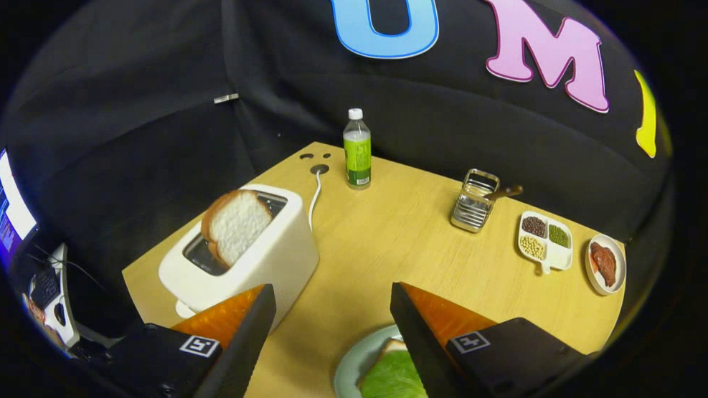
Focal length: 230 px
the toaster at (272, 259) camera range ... 0.243 m
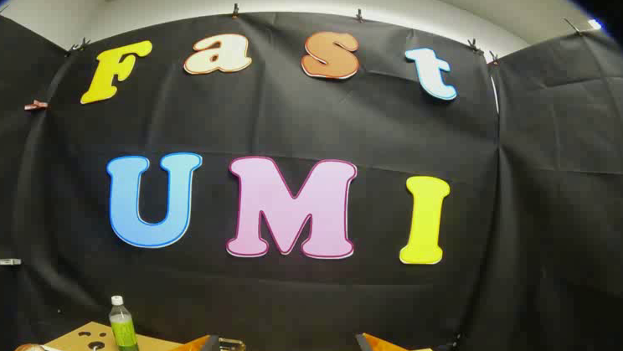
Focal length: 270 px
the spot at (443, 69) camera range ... 0.945 m
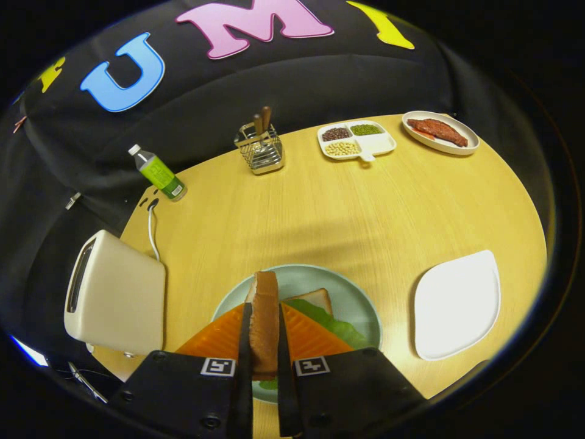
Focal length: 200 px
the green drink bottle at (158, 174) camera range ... 0.424 m
